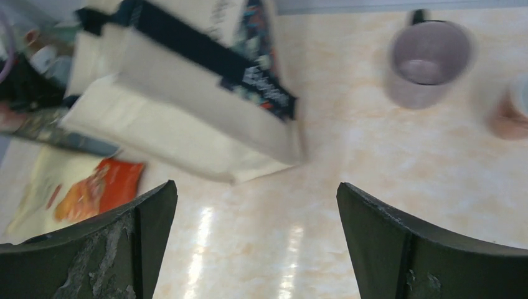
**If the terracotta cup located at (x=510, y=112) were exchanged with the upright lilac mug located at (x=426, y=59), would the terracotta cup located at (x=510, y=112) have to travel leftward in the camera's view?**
Yes

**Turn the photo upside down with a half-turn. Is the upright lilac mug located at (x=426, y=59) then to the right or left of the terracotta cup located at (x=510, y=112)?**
Right

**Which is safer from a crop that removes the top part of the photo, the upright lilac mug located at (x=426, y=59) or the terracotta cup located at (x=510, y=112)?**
The terracotta cup

